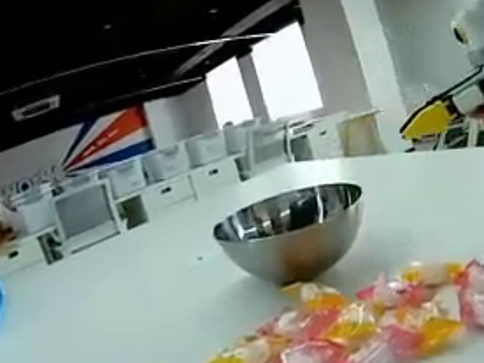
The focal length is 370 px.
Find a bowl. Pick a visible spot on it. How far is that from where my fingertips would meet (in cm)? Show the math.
Where the fingertips would meet: pixel (285, 338), depth ≈ 12.4 cm
Bowl: pixel (291, 234), depth ≈ 38.4 cm
Forward = object depth - fingertip depth = 38.4 - 12.4 = 26.0 cm
Right of the fingertips ≈ 0.2 cm
Down from the fingertips ≈ -1.0 cm
Straight-line distance = √(forward² + right² + down²) = √(26.0² + 0.2² + (-1.0)²) = 26.0 cm
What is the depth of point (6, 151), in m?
5.052
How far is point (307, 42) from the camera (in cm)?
463.0
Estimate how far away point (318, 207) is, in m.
0.535
